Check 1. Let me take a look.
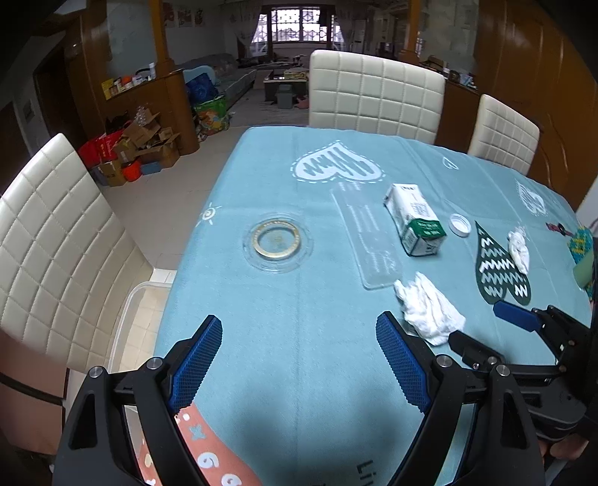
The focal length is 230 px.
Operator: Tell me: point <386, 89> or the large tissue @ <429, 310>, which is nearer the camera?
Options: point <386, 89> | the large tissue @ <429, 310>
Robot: the large tissue @ <429, 310>
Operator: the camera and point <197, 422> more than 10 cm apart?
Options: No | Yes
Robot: Yes
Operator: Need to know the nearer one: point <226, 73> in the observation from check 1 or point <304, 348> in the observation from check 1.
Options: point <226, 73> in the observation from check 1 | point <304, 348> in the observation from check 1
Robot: point <304, 348> in the observation from check 1
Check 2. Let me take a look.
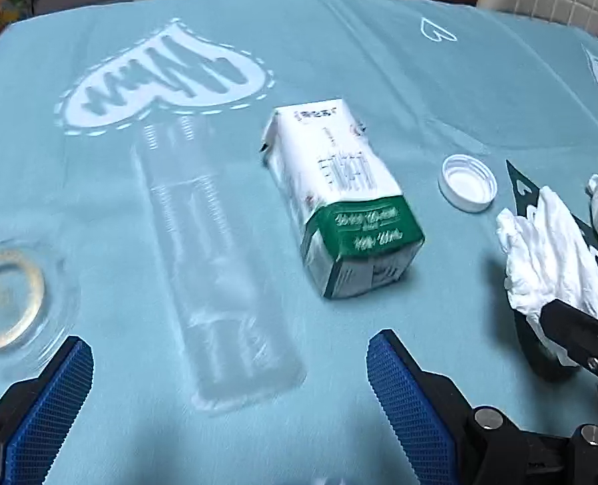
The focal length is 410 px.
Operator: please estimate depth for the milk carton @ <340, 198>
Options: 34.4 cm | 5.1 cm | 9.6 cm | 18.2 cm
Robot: 18.2 cm
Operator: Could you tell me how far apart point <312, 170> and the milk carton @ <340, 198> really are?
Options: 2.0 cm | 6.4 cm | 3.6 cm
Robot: 2.0 cm
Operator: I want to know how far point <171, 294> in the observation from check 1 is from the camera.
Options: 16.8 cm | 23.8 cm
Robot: 23.8 cm
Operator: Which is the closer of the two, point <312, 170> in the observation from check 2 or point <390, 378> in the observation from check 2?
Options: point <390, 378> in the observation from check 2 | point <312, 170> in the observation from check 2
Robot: point <390, 378> in the observation from check 2
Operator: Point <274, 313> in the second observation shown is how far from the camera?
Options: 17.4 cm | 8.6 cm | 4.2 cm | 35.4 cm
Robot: 17.4 cm
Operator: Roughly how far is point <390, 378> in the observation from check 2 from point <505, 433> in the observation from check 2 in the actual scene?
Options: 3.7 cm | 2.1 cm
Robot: 3.7 cm
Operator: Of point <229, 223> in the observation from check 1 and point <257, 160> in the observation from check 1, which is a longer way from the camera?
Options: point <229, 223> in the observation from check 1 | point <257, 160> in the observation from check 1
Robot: point <257, 160> in the observation from check 1
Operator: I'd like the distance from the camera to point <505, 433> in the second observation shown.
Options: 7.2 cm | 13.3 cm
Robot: 7.2 cm
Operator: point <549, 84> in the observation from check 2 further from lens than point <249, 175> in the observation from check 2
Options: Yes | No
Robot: Yes
